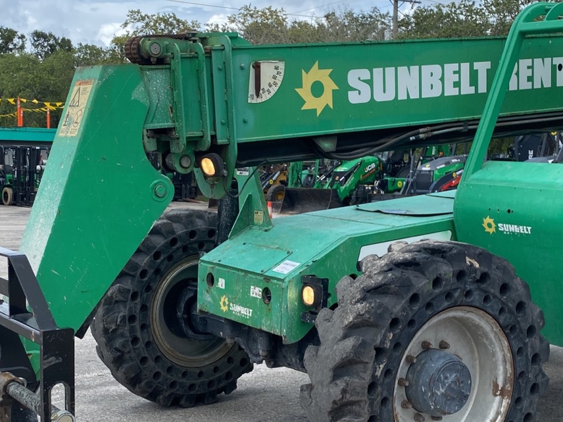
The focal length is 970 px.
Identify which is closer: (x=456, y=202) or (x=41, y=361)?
(x=41, y=361)

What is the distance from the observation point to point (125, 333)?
5990 mm

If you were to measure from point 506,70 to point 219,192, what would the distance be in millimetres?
1757

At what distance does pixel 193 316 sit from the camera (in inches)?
249

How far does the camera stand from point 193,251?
243 inches

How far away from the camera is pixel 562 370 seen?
7.65 m

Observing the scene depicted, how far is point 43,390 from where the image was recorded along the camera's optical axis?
146 inches

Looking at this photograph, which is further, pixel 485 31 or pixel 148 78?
pixel 485 31

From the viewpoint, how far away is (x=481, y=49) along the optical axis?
229 inches

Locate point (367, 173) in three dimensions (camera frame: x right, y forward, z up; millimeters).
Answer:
(2133, 24296, 925)

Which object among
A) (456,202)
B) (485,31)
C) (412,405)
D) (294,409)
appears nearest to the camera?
(412,405)

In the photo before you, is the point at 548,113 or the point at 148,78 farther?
the point at 548,113

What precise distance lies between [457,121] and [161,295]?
2111mm

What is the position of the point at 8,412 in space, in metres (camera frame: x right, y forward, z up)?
(-1.17, 4.07, -0.86)

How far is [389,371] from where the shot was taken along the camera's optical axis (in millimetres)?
4257

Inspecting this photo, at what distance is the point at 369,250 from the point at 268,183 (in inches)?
732

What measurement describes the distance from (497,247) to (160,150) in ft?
6.04

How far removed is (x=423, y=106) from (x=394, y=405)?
201 cm

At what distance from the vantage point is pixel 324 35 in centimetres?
4966

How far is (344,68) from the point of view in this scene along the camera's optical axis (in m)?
5.39

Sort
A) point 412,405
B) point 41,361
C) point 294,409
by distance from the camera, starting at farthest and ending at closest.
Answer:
point 294,409, point 412,405, point 41,361

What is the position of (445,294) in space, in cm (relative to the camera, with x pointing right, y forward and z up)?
(74, 441, -38)

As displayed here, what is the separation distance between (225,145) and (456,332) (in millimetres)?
1554
